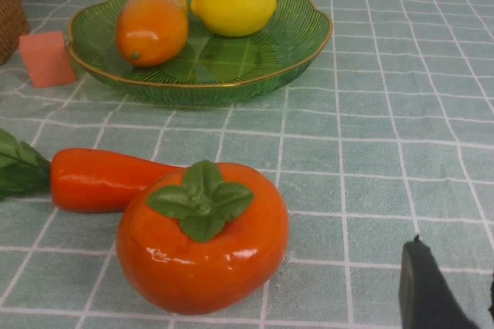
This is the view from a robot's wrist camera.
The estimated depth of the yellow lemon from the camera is 43.5 cm.
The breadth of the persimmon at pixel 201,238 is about 8.8 cm.
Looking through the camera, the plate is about 41.6 cm away.
